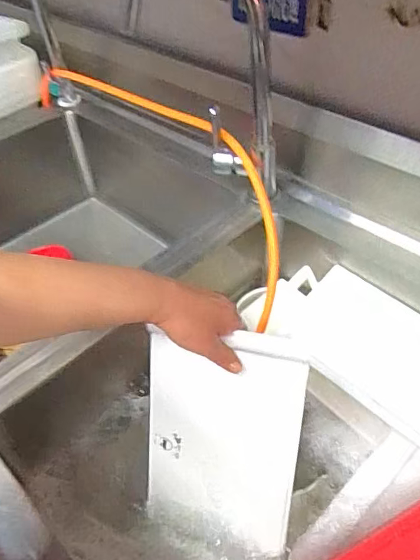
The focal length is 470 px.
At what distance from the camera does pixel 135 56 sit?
932 mm

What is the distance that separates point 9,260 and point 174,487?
0.351m

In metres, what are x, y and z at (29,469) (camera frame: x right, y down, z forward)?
(-0.240, 0.251, 0.626)

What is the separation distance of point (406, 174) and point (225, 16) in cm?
47.3

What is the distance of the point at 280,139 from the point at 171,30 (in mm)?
445

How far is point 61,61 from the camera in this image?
104.5 cm

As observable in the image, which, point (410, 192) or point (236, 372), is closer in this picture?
point (236, 372)

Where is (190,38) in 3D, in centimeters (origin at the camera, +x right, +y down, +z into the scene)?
(-4.2, -51.0, 100.0)

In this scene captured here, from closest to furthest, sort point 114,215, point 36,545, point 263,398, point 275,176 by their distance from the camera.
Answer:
point 36,545 → point 263,398 → point 275,176 → point 114,215

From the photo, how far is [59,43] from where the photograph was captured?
3.462 feet

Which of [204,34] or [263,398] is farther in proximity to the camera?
[204,34]

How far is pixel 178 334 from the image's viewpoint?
1.491ft

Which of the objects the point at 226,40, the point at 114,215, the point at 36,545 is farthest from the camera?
the point at 114,215

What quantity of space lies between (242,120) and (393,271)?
33.5cm

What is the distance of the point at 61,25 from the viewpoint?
3.405 feet

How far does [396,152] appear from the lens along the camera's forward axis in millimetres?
635

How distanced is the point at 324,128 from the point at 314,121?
0.066 feet

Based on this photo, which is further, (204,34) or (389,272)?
(204,34)

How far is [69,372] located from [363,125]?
55.8 centimetres

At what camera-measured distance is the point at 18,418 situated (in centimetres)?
67.0

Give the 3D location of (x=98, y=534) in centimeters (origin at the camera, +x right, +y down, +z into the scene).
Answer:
(-13.8, 31.4, 58.1)

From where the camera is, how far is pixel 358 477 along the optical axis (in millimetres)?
613

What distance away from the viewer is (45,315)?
1.294ft
